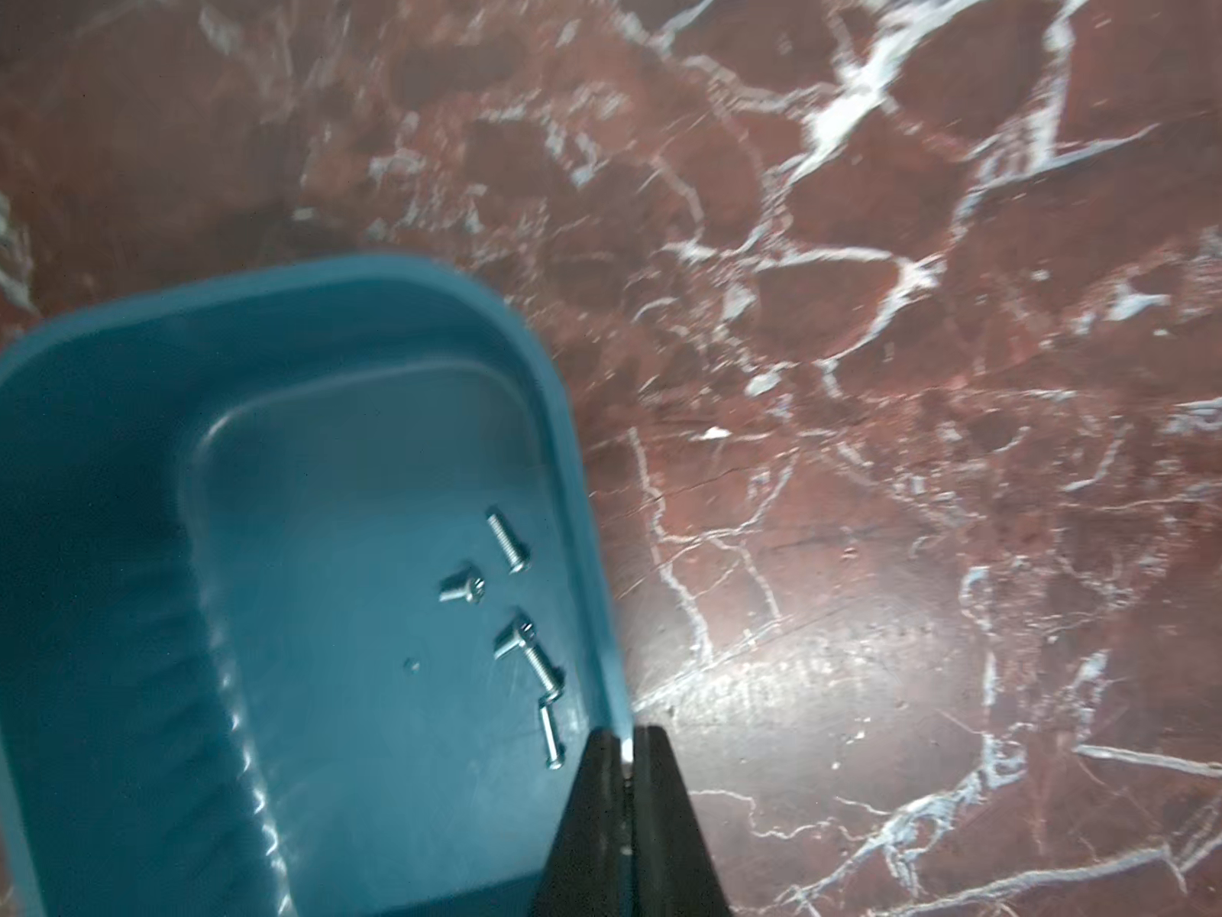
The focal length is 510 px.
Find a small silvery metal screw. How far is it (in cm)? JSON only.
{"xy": [515, 552], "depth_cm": 19.6}
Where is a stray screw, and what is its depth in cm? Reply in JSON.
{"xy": [515, 638], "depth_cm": 19.8}
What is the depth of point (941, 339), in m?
0.207
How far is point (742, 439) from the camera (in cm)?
20.4
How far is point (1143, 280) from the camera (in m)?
0.209
